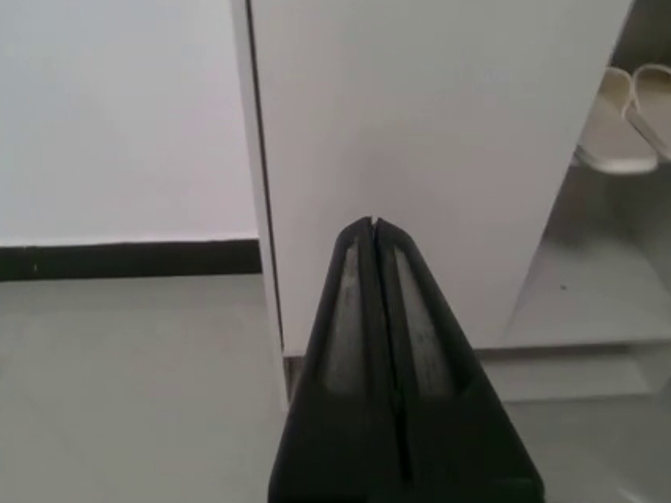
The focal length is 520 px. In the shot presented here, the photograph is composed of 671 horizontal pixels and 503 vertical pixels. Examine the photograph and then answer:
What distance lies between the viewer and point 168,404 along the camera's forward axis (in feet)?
2.135

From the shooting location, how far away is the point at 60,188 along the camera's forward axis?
0.683 meters

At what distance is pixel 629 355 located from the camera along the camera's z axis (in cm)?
68.5

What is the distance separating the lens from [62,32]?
21.75 inches

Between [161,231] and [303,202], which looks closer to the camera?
[303,202]

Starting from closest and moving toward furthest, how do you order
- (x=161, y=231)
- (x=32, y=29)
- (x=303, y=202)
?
(x=303, y=202) < (x=32, y=29) < (x=161, y=231)

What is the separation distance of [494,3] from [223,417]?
0.541 meters

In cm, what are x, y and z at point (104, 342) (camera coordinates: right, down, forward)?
(-32.0, 12.7, 71.1)

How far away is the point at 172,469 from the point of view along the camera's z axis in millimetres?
597

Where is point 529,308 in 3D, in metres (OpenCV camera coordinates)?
(0.224, 0.066, 0.599)

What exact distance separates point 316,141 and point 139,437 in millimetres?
460

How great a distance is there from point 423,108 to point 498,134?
0.060 metres

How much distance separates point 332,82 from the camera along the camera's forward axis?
1.080 ft

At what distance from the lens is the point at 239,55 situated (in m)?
0.311

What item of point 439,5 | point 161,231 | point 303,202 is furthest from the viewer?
point 161,231

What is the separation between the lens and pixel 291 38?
0.307 meters

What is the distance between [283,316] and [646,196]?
0.496 meters

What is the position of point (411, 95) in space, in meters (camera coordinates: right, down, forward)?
(0.049, -0.102, 0.340)

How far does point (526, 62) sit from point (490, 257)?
0.174 meters

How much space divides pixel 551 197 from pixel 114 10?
0.470 metres

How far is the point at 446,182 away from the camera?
0.390 m

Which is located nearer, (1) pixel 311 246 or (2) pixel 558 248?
(1) pixel 311 246

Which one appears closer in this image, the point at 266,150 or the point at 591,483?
the point at 266,150
